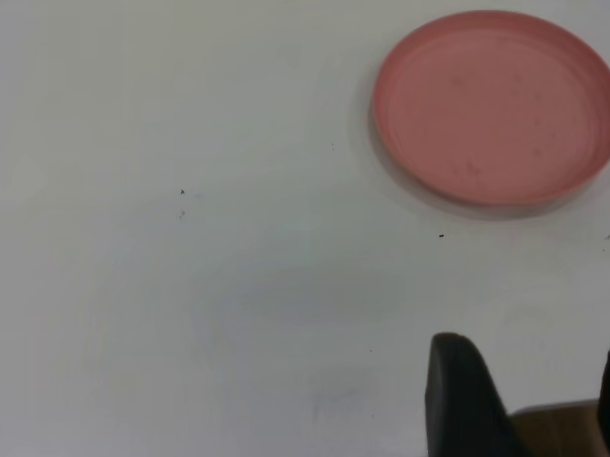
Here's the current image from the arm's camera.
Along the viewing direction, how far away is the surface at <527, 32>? ~0.551 metres
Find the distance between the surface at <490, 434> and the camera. ~0.089 metres
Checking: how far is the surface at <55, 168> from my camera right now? ~0.519 metres
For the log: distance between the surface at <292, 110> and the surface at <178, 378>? ~0.246 metres
